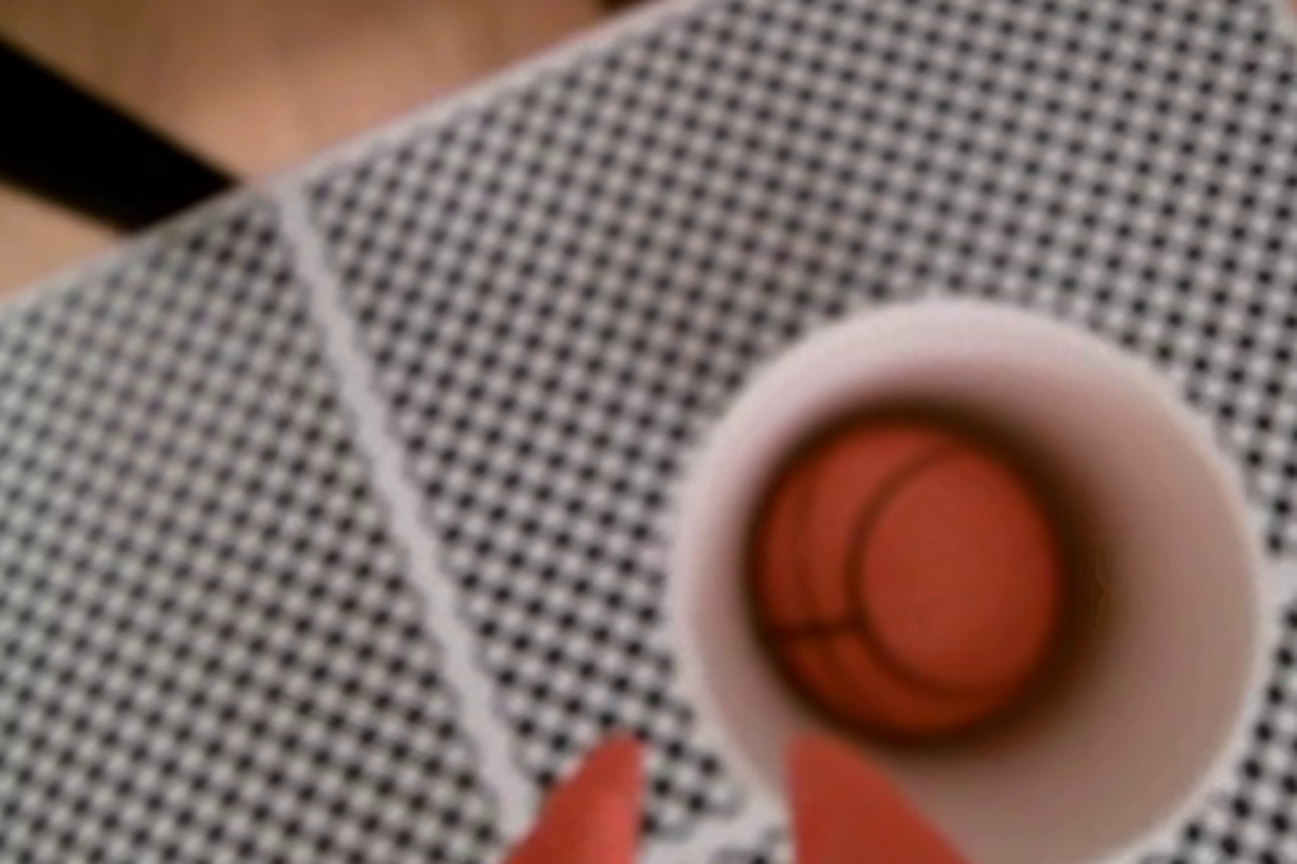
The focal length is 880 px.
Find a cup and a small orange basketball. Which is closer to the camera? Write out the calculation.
Cup: at (1132, 727), depth ≈ 14.7 cm
Small orange basketball: at (905, 574), depth ≈ 16.8 cm
Comparison: 14.7 < 16.8
Closer to the camera: cup
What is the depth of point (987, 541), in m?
0.170
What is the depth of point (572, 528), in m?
0.241
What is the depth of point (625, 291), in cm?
24.7
